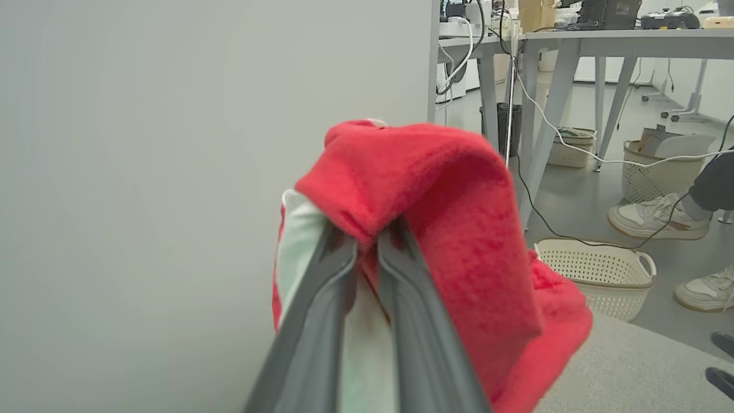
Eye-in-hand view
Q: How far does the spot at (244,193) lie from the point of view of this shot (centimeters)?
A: 48.7
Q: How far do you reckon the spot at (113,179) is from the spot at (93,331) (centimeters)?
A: 19.4
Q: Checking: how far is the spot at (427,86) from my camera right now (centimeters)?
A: 66.6
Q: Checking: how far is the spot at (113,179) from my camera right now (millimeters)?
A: 372
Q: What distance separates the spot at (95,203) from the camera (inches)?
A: 14.5
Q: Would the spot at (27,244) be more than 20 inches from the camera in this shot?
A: No.
